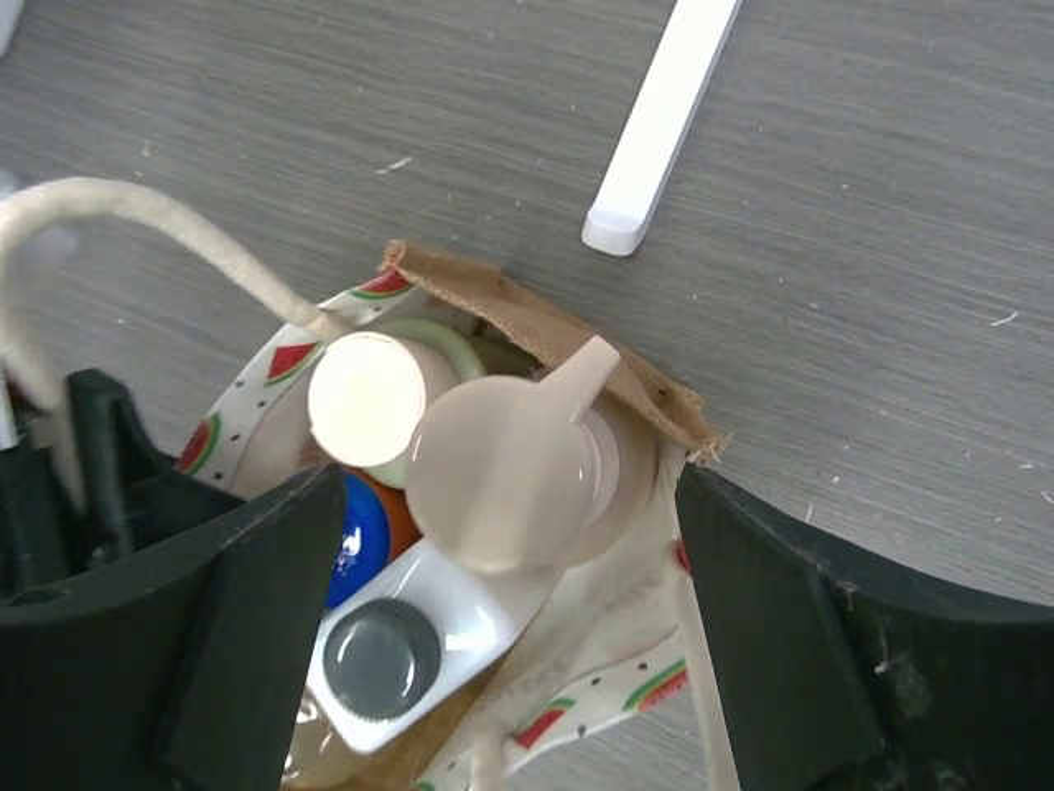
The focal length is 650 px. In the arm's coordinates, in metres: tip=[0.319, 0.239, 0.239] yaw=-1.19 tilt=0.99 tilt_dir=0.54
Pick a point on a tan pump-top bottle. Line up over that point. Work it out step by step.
Tan pump-top bottle: pixel (503, 454)
Going straight down, the gripper lands at: (518, 479)
Error right in the picture ≈ -0.004 m
Error up in the picture ≈ 0.006 m
Picture right, in the arm's axes = (cos(yaw), sin(yaw)) = (cos(-1.19), sin(-1.19)) = (0.372, -0.928)
Picture up, in the arm's axes = (-sin(yaw), cos(yaw)) = (0.928, 0.372)
Move = error right × picture right + error up × picture up = -0.004 × (0.372, -0.928) + 0.006 × (0.928, 0.372) = (0.004, 0.006) m
Target = tip + move = (0.319, 0.239) + (0.004, 0.006) = (0.323, 0.245) m
Distance to move = √(0.004² + 0.006²) = 0.007 m
Lined up before moving (within 0.02 m)? 0.007 < 0.02, so yes
